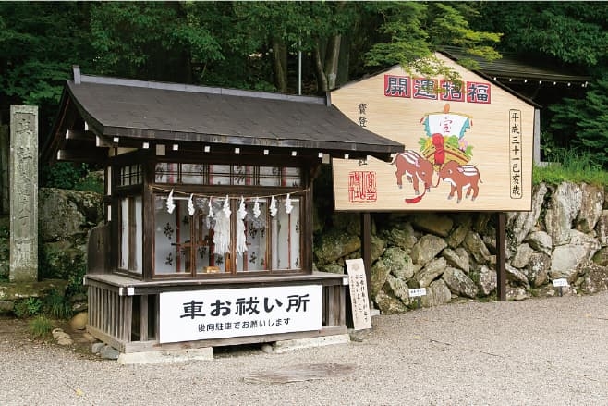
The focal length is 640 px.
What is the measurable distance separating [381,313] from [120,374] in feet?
20.5

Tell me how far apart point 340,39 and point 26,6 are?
7202 mm

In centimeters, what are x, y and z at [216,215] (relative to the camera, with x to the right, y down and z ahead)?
(-131, 18, 962)

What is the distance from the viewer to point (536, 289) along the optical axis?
15.2 m

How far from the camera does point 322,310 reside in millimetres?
10125

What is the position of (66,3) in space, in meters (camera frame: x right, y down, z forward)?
(-5.69, -4.77, 15.39)

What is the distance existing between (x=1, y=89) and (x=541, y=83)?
44.5ft

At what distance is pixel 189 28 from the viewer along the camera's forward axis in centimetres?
1189

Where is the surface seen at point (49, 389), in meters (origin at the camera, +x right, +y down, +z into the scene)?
(-2.94, 2.16, 7.45)

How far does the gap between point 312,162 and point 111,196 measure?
336cm

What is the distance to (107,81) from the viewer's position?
9.91 metres

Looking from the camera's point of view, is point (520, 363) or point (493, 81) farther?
point (493, 81)

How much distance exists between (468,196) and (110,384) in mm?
8072

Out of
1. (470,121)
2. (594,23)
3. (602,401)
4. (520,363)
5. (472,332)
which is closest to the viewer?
(602,401)

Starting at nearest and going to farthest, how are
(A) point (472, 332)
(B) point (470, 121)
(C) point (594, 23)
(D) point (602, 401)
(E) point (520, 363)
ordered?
(D) point (602, 401) → (E) point (520, 363) → (A) point (472, 332) → (B) point (470, 121) → (C) point (594, 23)

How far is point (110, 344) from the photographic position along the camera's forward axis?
9.39 meters

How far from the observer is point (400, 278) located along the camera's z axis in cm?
1355

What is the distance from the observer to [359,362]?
29.0 ft

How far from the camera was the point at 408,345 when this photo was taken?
1002 centimetres

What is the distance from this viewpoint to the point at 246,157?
9719 mm

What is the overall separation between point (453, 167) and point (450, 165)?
0.08 meters

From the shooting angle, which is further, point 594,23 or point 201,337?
point 594,23

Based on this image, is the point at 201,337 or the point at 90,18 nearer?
the point at 201,337
